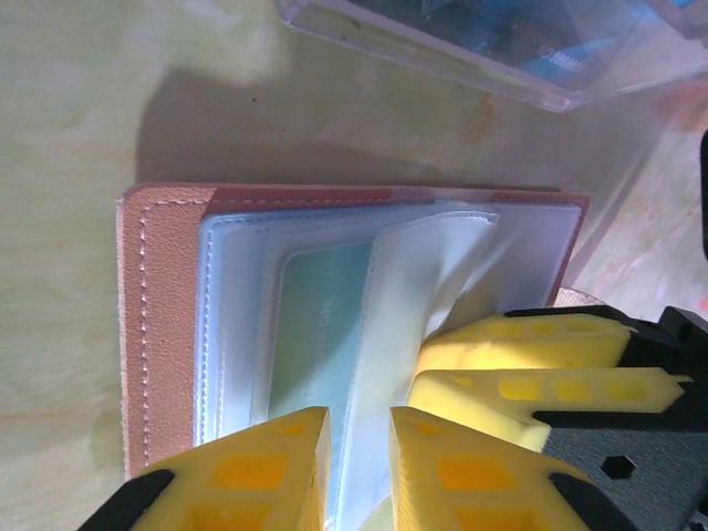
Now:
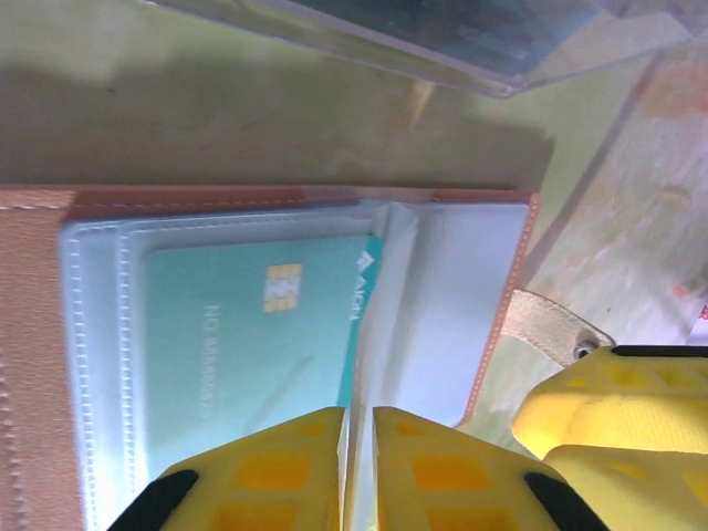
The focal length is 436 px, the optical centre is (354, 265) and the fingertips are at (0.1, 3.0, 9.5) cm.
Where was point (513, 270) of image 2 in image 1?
[561, 268]
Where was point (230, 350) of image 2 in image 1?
[334, 344]
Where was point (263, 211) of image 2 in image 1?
[358, 209]
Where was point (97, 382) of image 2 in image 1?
[214, 358]
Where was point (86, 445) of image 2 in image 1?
[201, 418]
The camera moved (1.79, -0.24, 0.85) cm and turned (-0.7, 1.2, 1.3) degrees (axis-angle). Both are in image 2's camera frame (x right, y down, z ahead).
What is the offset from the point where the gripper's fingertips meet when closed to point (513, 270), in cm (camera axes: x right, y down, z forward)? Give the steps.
Match in image 1: (561, 268)
Lens distortion: small
Corrected for the turn = (561, 268) rotated by (0.7, -1.2, -1.3) degrees = (550, 258)
Parallax in x = 550 - 513 = 37 px
Pixels from centre = 550 - 354 = 196 px
Depth = (focal length * move right - pixels from centre * move ahead) / parallax = (436 * 1.79 - 196 * 0.85) / 37 = (780.44 - 166.6) / 37 = 613.84 / 37 = 16.6 cm
Right of the camera = (x - centre x) * depth / focal length = (513 - 354) * 16.6 / 436 = 6.1 cm
Down from the camera = (y - centre y) * depth / focal length = (270 - 265) * 16.6 / 436 = 0.2 cm
From the fingertips = (right, down, depth) - fingertips = (6.1, 0.2, 16.6) - (0.1, 3.0, 9.5) = (6.0, -2.8, 7.1) cm
Between the fingers? no
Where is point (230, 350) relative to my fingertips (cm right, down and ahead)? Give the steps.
Match in image 1: (334, 344)
Lens distortion: small
Corrected for the turn = (334, 344) rotated by (0.7, -1.2, -1.3) degrees = (327, 339)
Parallax in x = 327 - 230 = 97 px
Pixels from centre = 327 - 354 = -27 px
Depth = (focal length * move right - pixels from centre * move ahead) / parallax = (436 * 1.79 - (-27) * 0.85) / 97 = (780.44 - (-22.95)) / 97 = 803.39 / 97 = 8.3 cm
Right of the camera = (x - centre x) * depth / focal length = (230 - 354) * 8.3 / 436 = -2.4 cm
Down from the camera = (y - centre y) * depth / focal length = (350 - 265) * 8.3 / 436 = 1.6 cm
From the fingertips = (right, down, depth) - fingertips = (-2.4, 1.6, 8.3) - (0.1, 3.0, 9.5) = (-2.5, -1.4, -1.2) cm
Between the fingers? maybe
